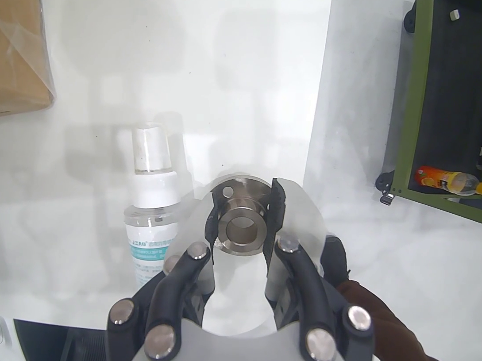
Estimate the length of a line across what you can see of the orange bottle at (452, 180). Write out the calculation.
Actual size ≈ 6.2 cm
Opposite edges: (450, 193), (454, 171)
Size in the image = √((454 − 450)² + (193 − 171)²) = 22 px
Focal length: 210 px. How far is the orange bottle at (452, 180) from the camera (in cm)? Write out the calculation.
Distance from the camera = focal length × actual size ÷ size in the image = 210 × 6.2 ÷ 22 = 59.2 cm
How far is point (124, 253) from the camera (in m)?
0.160
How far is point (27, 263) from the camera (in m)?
0.159
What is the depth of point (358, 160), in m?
0.760
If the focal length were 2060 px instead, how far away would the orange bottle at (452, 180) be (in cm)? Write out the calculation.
Distance from the camera = focal length × actual size ÷ size in the image = 2060 × 6.2 ÷ 22 = 580.5 cm
